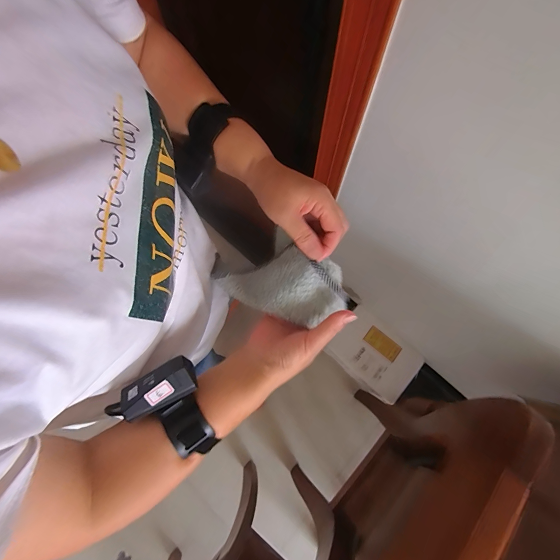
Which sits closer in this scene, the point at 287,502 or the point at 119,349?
the point at 119,349

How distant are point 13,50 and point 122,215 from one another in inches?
3.81

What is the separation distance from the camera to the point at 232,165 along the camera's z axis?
1.089 ft

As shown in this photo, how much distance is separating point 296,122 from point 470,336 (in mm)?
972

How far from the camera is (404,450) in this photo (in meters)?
0.74

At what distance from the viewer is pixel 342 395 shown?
1.23 meters

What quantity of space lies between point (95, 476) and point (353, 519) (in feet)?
2.14

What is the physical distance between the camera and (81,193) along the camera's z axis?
0.18 m

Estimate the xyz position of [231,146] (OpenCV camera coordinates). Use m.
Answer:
(-0.052, -0.143, 0.323)

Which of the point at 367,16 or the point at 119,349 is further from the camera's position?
the point at 367,16

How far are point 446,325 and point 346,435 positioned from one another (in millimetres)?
578

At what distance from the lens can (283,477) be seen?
1124 millimetres

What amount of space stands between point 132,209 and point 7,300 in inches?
3.76

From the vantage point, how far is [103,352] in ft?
0.65

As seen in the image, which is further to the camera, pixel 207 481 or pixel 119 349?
pixel 207 481

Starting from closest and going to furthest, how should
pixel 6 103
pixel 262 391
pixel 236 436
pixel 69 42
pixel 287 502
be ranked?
pixel 6 103 → pixel 69 42 → pixel 262 391 → pixel 287 502 → pixel 236 436

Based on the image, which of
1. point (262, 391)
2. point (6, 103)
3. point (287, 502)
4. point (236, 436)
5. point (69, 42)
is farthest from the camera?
point (236, 436)

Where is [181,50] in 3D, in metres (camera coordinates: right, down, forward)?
(-0.104, -0.244, 0.319)

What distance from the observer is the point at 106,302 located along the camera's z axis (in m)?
0.19

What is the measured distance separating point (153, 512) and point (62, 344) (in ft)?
4.49

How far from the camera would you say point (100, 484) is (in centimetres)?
25.6

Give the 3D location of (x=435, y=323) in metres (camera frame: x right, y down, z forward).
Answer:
(0.608, 0.169, 1.173)

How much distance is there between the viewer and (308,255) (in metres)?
0.32
